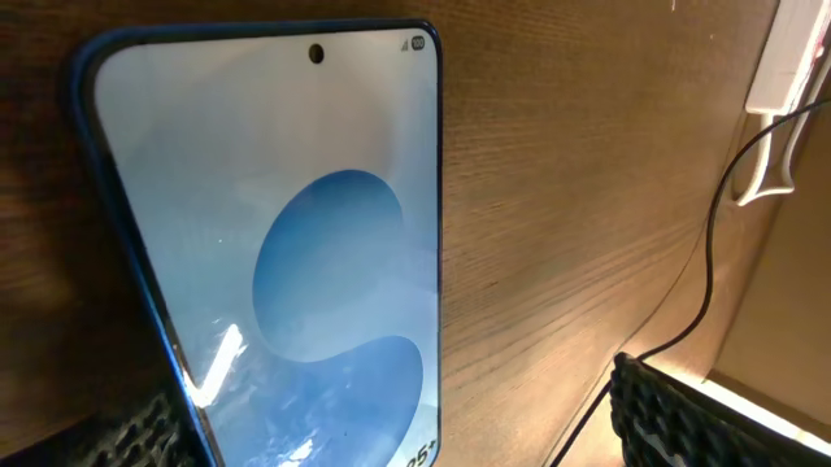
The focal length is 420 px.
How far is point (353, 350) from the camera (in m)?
0.114
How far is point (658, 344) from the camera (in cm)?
40.4
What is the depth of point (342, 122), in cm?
9.1
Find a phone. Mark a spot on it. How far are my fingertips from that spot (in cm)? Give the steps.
Where the fingertips would meet: pixel (412, 383), depth ≈ 9.5 cm
Phone: pixel (257, 127), depth ≈ 8.0 cm
Ahead = object depth - fingertip depth = 8.0 - 9.5 = -1.5 cm
Right of the fingertips ≈ -2.9 cm
Down from the fingertips ≈ -5.4 cm
Distance = √(ahead² + right² + down²) = √((-1.5)² + (-2.9)² + (-5.4)²) = 6.3 cm
